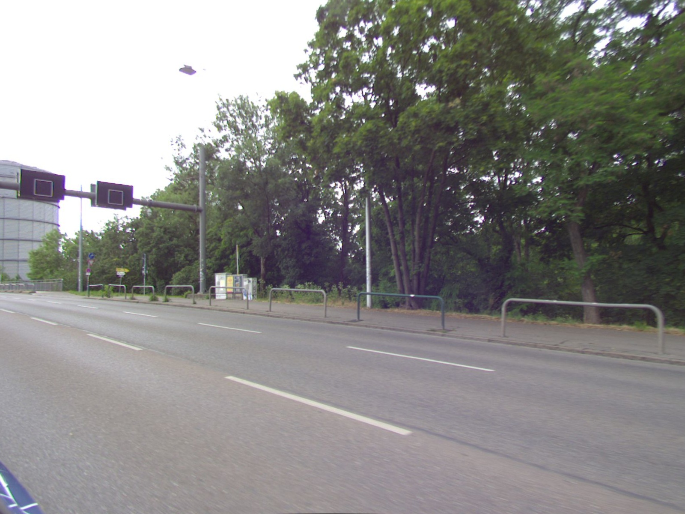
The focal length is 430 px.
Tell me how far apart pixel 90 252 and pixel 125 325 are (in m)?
42.0

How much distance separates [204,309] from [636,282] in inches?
636

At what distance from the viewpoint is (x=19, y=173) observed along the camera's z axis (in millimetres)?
19168

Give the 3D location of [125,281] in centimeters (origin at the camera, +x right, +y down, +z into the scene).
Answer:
(-2377, 263, 4621)

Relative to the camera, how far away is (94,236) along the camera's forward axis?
50.3 metres

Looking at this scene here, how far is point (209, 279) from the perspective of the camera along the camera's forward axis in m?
30.0

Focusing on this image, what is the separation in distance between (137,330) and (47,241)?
6088 centimetres

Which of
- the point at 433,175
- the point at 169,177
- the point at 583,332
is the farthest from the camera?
the point at 169,177

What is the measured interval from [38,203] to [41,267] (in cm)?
5029

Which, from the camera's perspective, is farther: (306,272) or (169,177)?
(306,272)

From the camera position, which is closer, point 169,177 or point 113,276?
point 169,177

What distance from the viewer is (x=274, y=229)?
35.0 meters

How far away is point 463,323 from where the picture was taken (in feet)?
41.2

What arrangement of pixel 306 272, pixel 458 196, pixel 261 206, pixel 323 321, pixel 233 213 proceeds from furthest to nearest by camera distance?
pixel 306 272 → pixel 233 213 → pixel 261 206 → pixel 458 196 → pixel 323 321

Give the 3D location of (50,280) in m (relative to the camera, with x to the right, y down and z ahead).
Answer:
(-34.74, 2.74, 50.08)

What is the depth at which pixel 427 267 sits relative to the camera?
16.4 m

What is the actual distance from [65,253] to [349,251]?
133ft

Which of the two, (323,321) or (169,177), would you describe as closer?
(323,321)

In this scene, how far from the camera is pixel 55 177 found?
20.1 metres

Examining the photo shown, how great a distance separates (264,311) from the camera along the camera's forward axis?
1713 cm

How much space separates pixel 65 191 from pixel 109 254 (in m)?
28.6

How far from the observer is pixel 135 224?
50.3 m

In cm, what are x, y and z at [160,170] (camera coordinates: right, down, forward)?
(-1236, -573, 2872)
